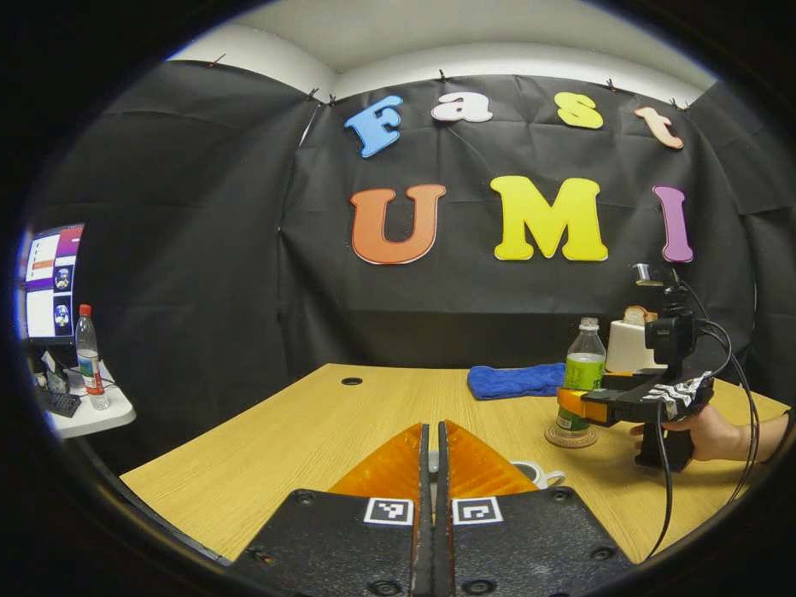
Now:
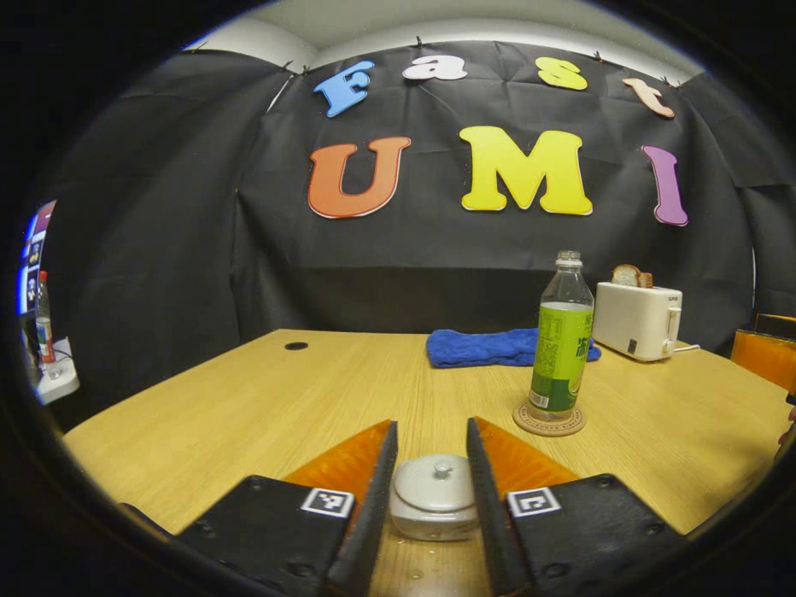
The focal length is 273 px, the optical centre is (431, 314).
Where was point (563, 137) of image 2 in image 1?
[582, 184]
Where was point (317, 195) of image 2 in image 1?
[361, 240]
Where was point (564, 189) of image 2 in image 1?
[583, 237]
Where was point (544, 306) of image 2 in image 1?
[570, 358]
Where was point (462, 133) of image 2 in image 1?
[493, 183]
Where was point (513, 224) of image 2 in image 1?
[539, 271]
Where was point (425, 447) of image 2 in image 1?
hidden
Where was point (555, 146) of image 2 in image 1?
[576, 194]
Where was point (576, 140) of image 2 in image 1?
[595, 187]
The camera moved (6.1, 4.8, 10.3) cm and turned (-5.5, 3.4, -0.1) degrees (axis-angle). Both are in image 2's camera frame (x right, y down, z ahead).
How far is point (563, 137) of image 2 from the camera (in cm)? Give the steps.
Match in image 1: (582, 184)
Lens distortion: too large to triangulate
Depth ≈ 57.3 cm
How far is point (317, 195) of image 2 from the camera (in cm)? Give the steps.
Match in image 1: (361, 240)
Lens distortion: too large to triangulate
Depth ≈ 70.2 cm
